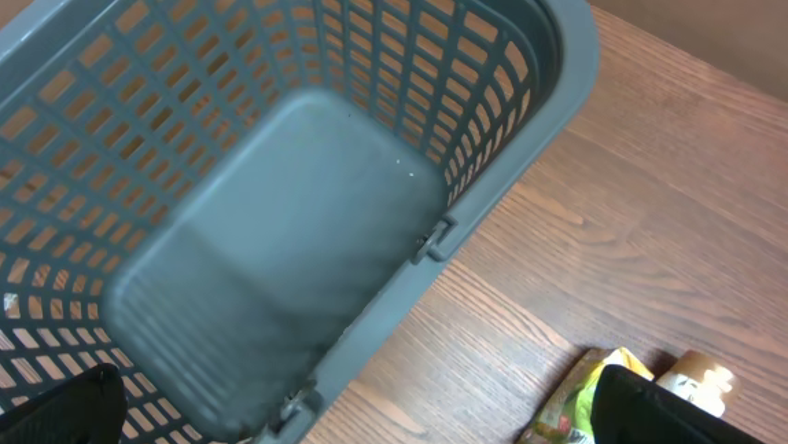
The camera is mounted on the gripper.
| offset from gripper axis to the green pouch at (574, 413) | 7.9 in to the right, 9.6 in down. |
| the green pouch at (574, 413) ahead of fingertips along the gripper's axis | 8.4 in. |
